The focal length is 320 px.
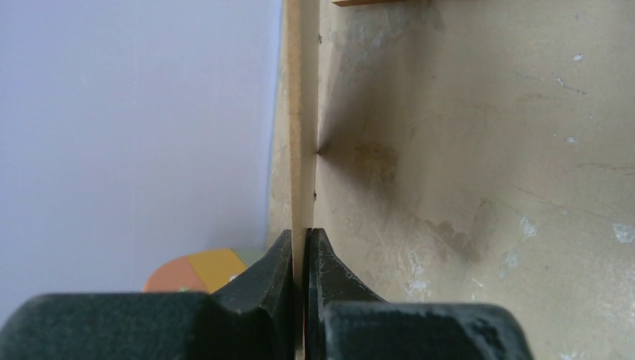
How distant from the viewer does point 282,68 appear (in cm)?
61.3

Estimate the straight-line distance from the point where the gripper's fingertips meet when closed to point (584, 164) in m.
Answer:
0.269

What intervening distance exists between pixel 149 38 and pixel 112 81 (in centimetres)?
8.7

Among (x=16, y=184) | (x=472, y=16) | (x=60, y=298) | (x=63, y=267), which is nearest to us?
(x=60, y=298)

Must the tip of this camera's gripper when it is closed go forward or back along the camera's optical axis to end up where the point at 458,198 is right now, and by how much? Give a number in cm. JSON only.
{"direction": "forward", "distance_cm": 20.9}

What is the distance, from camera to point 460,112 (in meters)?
0.354

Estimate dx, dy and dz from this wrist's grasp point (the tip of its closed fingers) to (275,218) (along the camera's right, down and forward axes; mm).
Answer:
(-82, 44, 479)

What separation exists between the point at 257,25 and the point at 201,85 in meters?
0.162

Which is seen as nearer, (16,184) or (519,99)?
(519,99)

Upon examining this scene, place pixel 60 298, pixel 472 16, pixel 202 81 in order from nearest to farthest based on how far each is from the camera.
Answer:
1. pixel 60 298
2. pixel 472 16
3. pixel 202 81

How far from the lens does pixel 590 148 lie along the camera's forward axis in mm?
272

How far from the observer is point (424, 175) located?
388 millimetres

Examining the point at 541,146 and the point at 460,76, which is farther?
the point at 460,76

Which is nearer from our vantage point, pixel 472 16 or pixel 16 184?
pixel 472 16

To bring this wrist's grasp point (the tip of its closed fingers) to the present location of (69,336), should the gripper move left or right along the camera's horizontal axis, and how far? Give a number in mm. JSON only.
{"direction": "left", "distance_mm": 17}

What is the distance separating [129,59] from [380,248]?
18.18 inches

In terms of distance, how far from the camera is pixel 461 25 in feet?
1.154

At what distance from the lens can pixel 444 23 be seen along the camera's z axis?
367 mm

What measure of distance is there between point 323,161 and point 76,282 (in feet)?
1.376

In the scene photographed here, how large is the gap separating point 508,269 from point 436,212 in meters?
0.094

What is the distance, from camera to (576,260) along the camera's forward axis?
0.279 m

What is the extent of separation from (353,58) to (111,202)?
430 millimetres

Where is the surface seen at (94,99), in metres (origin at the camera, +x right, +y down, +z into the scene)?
(-0.328, -0.121, 0.459)

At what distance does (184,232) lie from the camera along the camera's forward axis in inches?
22.69

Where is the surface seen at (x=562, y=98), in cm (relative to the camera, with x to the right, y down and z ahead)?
(21.6, -7.6, 28.5)

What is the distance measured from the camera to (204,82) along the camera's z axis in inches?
21.90

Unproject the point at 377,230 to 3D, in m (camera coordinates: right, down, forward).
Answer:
(0.075, 0.065, 0.443)
